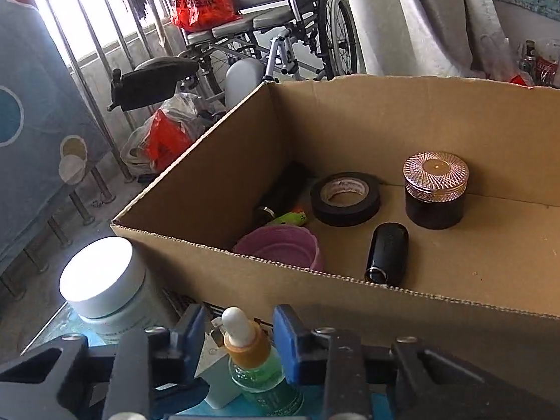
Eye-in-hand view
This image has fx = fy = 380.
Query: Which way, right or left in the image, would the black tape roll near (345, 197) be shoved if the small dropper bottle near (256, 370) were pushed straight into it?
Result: right
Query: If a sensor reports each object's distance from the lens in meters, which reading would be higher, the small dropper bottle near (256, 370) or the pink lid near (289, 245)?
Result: the pink lid
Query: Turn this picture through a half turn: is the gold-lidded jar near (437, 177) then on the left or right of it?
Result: left
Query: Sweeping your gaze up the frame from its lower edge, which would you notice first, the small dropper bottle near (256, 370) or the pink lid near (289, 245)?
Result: the small dropper bottle
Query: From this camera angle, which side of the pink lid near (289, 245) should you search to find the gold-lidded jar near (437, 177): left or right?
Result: right
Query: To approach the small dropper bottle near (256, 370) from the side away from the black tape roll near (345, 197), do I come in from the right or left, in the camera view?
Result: left
